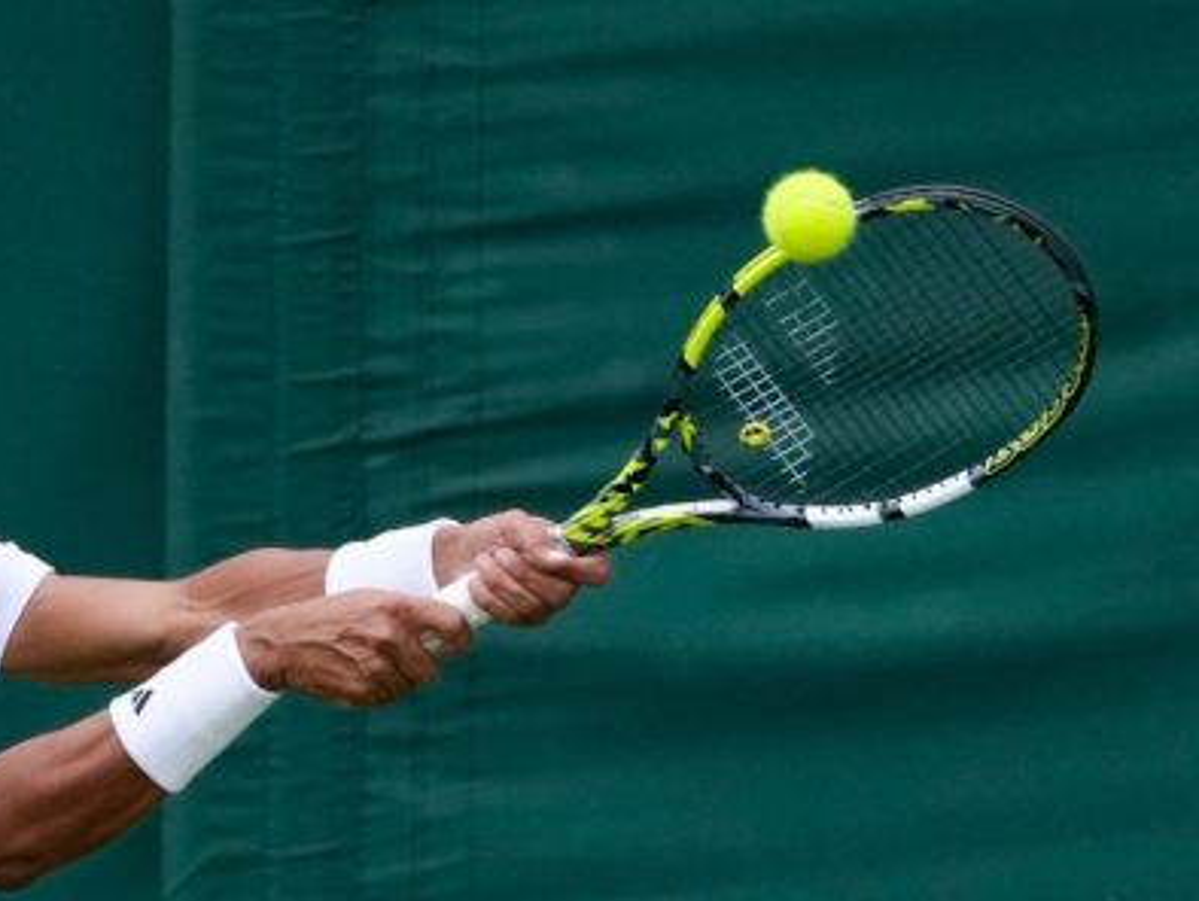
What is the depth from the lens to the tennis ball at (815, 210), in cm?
956.2
